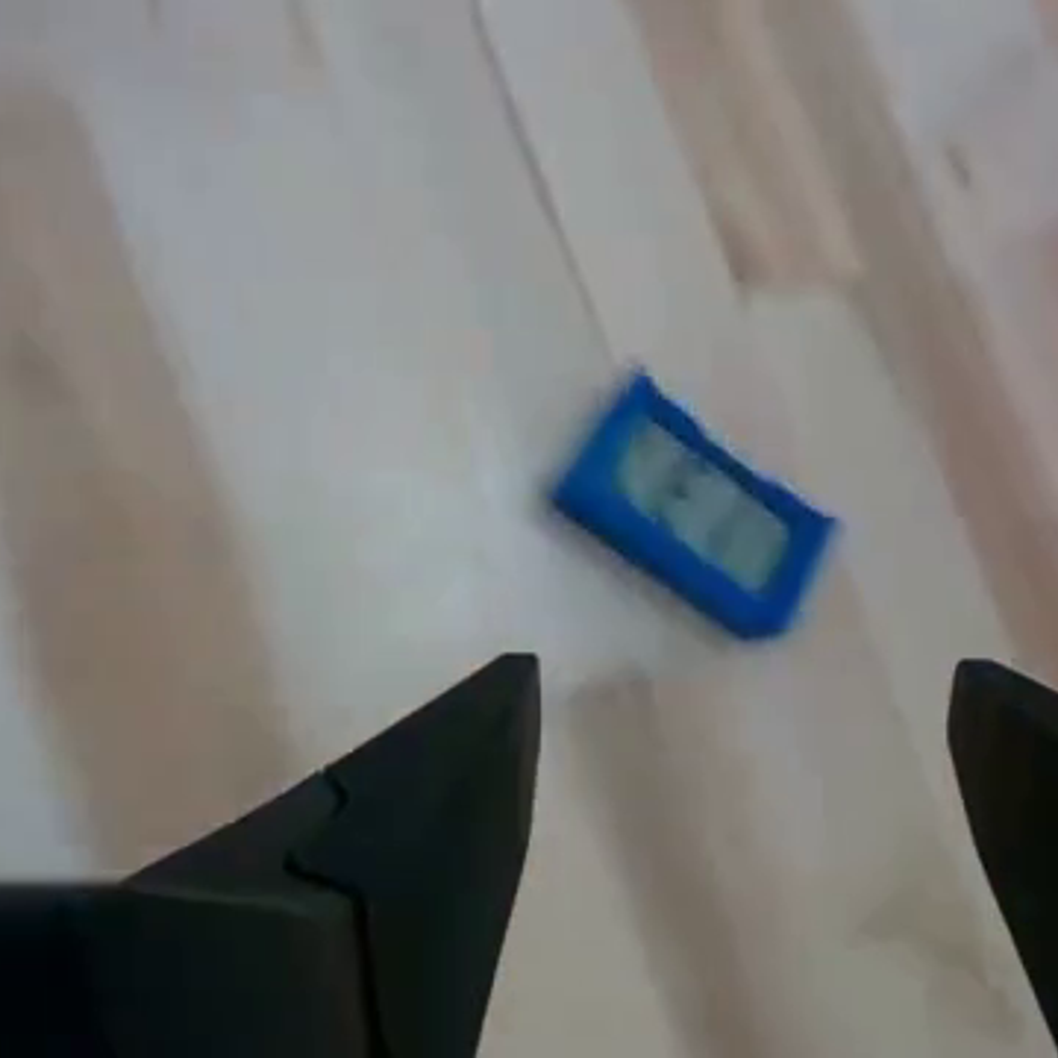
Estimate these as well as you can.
Depth to the blue block at [662, 495], please. In centimeters, please. 21.2 cm.
How wide is the blue block at [662, 495] from the gripper's point of view, in centimeters? 3.3 cm.
how long the blue block at [662, 495] is, in centimeters? 6.0 cm.
